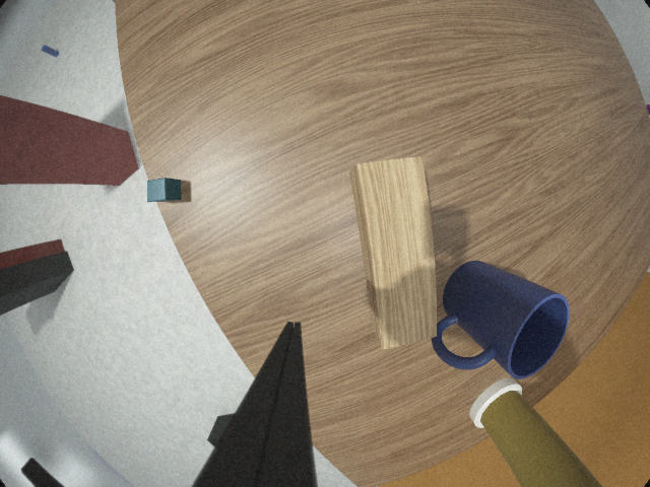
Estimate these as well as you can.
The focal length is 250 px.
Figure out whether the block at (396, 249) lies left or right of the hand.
right
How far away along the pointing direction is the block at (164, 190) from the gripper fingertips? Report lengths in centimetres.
9 centimetres
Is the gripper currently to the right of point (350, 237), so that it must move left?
no
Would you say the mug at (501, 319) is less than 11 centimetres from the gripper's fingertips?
no
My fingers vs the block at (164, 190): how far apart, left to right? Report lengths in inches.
left: 5 inches
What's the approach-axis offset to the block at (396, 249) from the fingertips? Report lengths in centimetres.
7 centimetres
